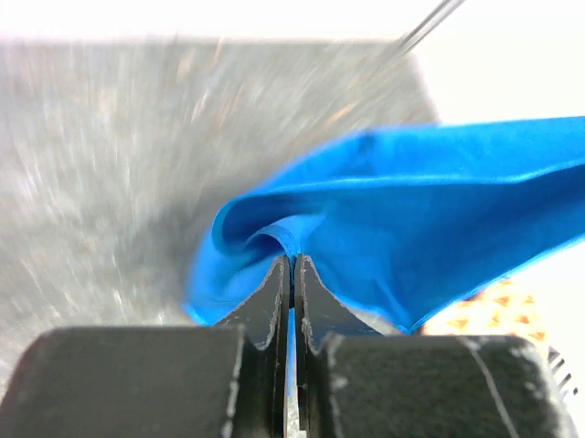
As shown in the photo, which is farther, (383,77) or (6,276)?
(383,77)

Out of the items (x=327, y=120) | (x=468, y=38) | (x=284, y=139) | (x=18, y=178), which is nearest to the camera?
(x=18, y=178)

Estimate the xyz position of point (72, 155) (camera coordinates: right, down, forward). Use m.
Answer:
(-0.270, -0.078, 0.425)

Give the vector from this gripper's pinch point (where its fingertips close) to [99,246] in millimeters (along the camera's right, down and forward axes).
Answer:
(-226, 12, 259)

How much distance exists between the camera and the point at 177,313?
1.389 ft

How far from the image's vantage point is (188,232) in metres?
0.460

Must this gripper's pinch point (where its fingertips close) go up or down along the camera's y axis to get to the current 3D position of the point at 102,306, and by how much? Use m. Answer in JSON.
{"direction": "down", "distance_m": 0.076}

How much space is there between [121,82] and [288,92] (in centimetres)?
26.0

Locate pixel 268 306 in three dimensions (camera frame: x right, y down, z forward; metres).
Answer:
(-0.008, 0.022, 0.093)

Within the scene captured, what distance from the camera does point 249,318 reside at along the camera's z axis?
0.085 m

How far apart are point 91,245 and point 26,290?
0.245 feet

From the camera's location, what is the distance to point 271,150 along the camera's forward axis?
0.557 m

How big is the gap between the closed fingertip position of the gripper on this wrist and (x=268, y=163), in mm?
413

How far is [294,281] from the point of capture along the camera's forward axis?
11.8 centimetres

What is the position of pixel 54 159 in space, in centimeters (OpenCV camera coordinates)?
(-28.5, -7.2, 41.4)

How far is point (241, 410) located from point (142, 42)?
581 mm

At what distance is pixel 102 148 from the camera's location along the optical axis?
44.4 cm

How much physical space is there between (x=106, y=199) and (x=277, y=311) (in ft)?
1.336

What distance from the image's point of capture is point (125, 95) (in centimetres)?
47.7

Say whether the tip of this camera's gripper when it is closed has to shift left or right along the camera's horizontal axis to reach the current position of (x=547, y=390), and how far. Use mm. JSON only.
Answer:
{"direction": "right", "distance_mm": 24}

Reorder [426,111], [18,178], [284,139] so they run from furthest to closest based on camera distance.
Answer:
[426,111] → [284,139] → [18,178]

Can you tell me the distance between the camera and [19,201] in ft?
1.268

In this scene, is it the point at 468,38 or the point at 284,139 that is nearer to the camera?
the point at 284,139

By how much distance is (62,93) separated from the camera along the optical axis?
0.442 m

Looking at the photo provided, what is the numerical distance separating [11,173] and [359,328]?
46.0 centimetres

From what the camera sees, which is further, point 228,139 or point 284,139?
point 284,139

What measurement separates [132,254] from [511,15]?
0.722 meters
